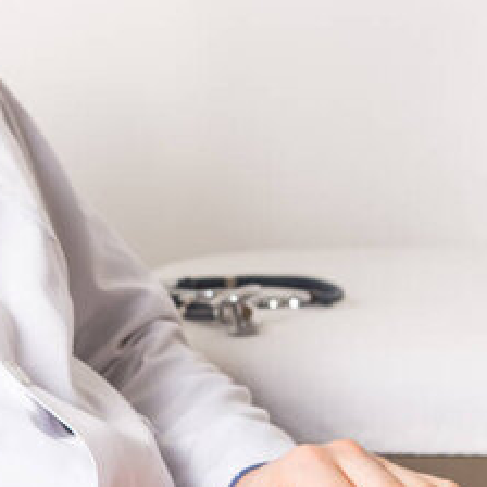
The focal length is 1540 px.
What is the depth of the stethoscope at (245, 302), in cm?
216.8
